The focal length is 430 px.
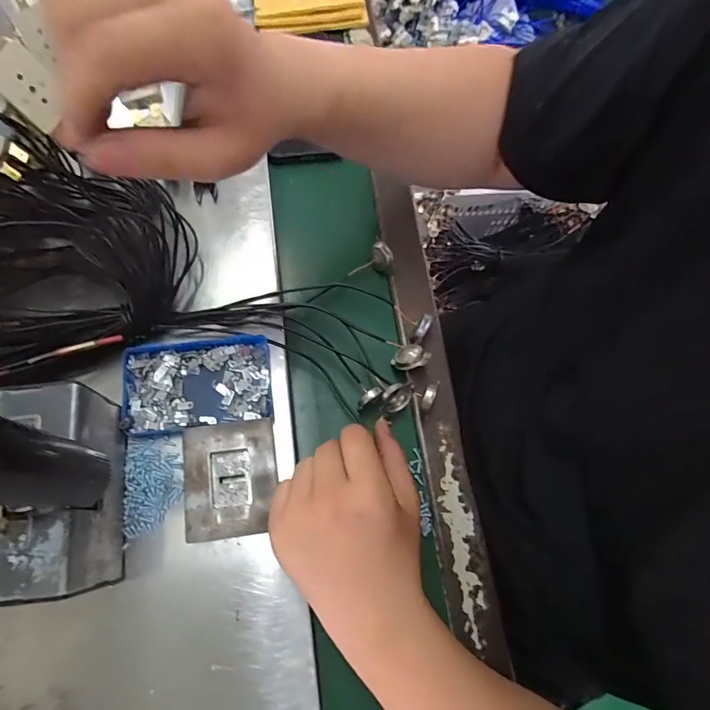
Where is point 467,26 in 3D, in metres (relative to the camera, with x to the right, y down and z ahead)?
(0.225, -0.672, 0.968)

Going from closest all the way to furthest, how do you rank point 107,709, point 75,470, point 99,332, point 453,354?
point 75,470
point 107,709
point 99,332
point 453,354

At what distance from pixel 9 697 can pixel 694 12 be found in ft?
1.779

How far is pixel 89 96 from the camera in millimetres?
164

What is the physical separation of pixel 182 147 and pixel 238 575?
26.9 centimetres

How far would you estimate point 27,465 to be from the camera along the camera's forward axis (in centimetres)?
16.5

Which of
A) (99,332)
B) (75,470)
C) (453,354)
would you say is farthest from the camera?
(453,354)

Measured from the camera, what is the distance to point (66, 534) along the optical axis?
0.718 ft

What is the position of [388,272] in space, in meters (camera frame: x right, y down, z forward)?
(0.029, -0.074, 0.413)

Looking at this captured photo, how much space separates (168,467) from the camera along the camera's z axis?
308 mm

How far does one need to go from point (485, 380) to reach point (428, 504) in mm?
112

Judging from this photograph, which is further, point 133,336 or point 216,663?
point 133,336

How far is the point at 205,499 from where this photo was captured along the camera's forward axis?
0.922 feet

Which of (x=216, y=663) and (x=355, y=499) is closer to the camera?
(x=355, y=499)

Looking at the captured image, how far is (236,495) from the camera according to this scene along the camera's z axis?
0.289 metres

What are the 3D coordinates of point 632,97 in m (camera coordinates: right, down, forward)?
(0.147, -0.137, 0.258)

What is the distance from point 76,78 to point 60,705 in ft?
1.153

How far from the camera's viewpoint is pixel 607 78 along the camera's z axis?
27.1 centimetres

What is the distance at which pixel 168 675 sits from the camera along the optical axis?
0.260 metres

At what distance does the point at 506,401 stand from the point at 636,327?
10.3cm

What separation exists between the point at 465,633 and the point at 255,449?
20.3 cm

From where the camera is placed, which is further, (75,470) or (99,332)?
(99,332)

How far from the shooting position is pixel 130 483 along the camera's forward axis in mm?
298
